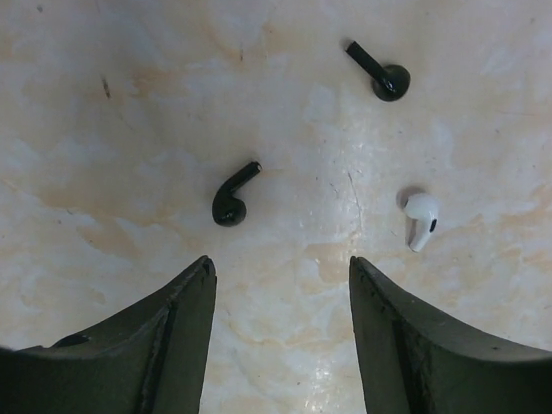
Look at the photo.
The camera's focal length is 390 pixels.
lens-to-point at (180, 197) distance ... 178 millimetres
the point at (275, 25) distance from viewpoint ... 162 millimetres
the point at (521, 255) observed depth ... 225 millimetres
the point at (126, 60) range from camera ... 157 millimetres
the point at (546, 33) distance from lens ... 184 millimetres
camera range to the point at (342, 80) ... 174 millimetres
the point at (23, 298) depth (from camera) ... 180 millimetres
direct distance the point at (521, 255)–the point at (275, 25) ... 188 millimetres
